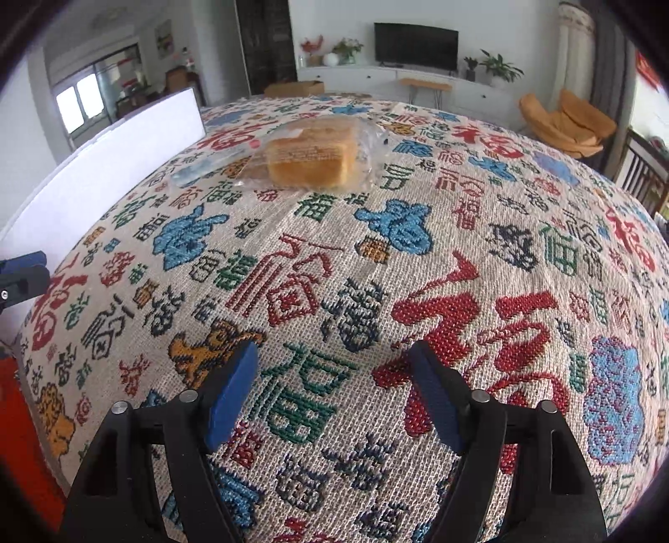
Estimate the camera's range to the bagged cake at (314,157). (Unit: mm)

183

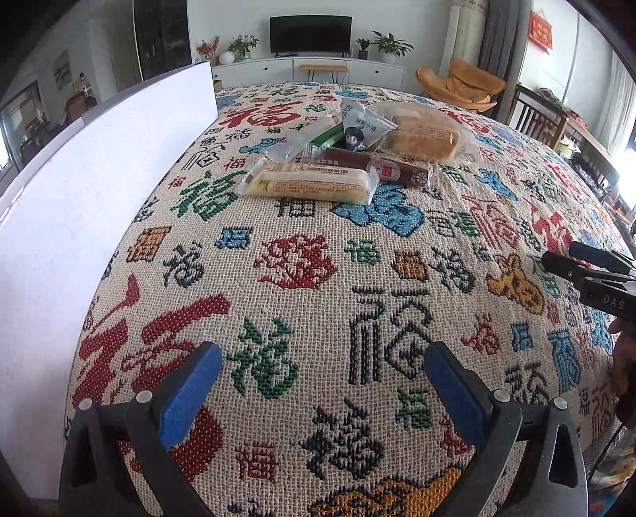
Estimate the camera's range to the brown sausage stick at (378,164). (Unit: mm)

189

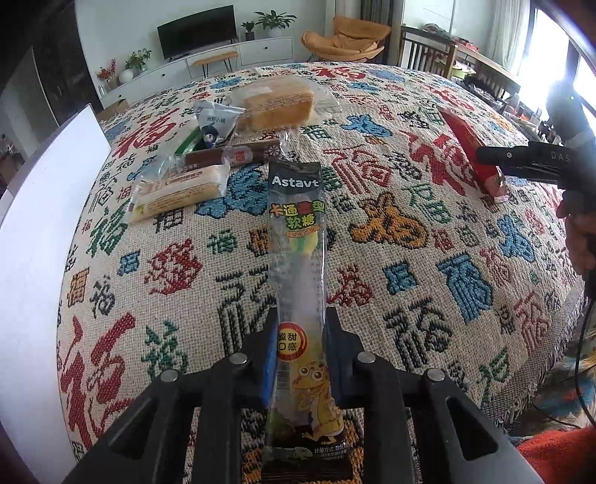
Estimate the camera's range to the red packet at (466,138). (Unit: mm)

174

